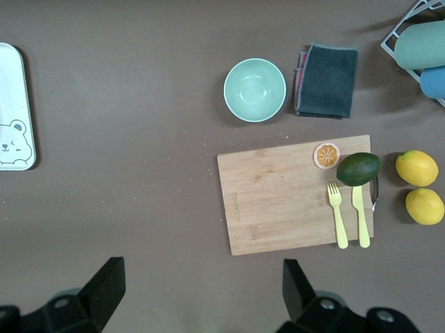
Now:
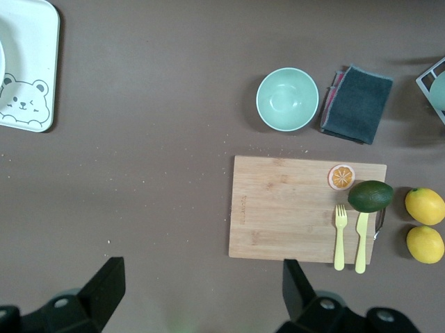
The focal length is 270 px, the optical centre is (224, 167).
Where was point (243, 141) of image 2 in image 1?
[222, 139]
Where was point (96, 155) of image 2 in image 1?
[84, 181]
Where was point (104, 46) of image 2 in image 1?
[70, 74]
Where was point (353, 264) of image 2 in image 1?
[357, 240]
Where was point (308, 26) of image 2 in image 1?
[262, 14]
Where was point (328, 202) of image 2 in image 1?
[319, 183]
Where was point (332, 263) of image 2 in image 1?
[335, 242]
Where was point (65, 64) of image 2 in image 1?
[37, 100]
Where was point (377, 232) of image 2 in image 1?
[374, 203]
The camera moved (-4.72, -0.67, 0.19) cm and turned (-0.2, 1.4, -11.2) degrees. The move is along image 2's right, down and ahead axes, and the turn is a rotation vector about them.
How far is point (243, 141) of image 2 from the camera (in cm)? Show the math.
Same point in image 1: (222, 139)
Lens distortion: small
Without the rotation = (222, 139) rotated by (0.2, -1.4, 11.2) degrees = (221, 138)
Parallax in x = 221 - 243 = -22 px
Pixels from centre = 221 - 224 = -3 px
Depth = (focal length * move right - pixels from centre * move ahead) / parallax = (270 * (-4.72) - (-3) * 0.19) / (-22) = (-1274.4 - (-0.57)) / (-22) = -1273.83 / (-22) = 57.9 cm
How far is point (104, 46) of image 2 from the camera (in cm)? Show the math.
Same point in image 1: (70, 74)
Lens distortion: small
Without the rotation = (70, 74) rotated by (0.2, -1.4, 11.2) degrees = (82, 42)
Parallax in x = 82 - 104 = -22 px
Pixels from centre = 82 - 224 = -142 px
Depth = (focal length * move right - pixels from centre * move ahead) / parallax = (270 * (-4.72) - (-142) * 0.19) / (-22) = (-1274.4 - (-26.98)) / (-22) = -1247.42 / (-22) = 56.7 cm
